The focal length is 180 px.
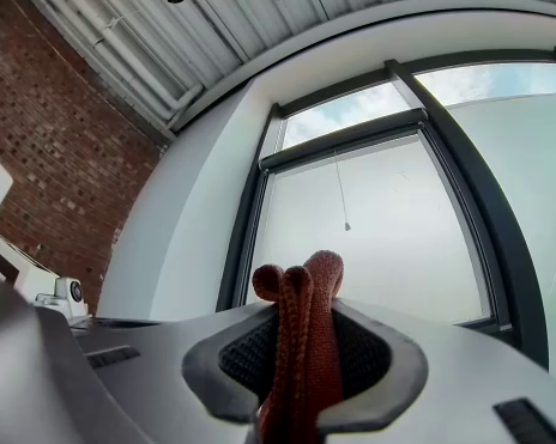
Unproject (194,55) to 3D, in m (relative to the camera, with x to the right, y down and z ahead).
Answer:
(-0.863, -1.532, 1.278)

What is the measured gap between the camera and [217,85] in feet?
4.367

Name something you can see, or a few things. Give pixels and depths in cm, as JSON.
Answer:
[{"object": "cloth", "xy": [297, 335], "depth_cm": 7.8}]

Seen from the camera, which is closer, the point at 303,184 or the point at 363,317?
the point at 363,317

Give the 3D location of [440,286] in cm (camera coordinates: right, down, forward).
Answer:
(45.6, 20.0, 38.3)

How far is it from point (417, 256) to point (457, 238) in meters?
0.145

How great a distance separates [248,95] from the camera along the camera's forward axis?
1.069 m

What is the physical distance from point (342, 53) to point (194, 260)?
149.3cm

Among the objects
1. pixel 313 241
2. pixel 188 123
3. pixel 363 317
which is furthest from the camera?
pixel 188 123

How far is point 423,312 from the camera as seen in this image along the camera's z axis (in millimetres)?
385

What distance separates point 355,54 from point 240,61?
3.352 feet

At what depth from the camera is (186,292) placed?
581 mm

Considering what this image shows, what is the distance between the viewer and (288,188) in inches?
36.30

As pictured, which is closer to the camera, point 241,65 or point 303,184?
point 303,184

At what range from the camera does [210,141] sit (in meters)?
0.853

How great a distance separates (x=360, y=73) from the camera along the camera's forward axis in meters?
0.975

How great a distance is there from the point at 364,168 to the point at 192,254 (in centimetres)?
77.5

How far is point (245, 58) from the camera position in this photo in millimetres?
1254
